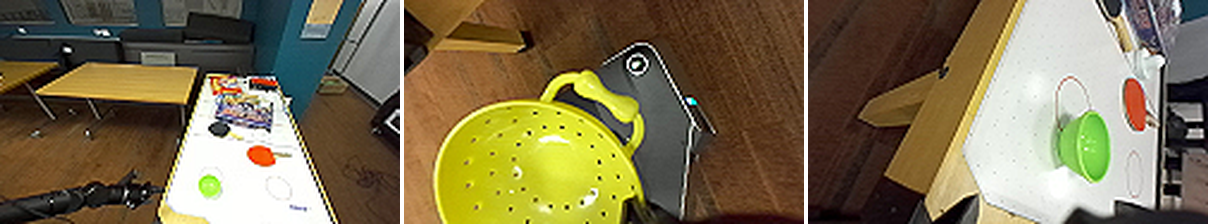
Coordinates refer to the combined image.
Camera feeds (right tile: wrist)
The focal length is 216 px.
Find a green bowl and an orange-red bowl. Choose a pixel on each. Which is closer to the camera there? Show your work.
Green bowl: pixel (1087, 144), depth ~ 37.8 cm
Orange-red bowl: pixel (1132, 103), depth ~ 60.5 cm
Depths: 37.8 < 60.5
Closer to the camera: green bowl
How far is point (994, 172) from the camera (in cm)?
26.4
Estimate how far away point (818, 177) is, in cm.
74.3
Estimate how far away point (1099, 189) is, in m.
0.44
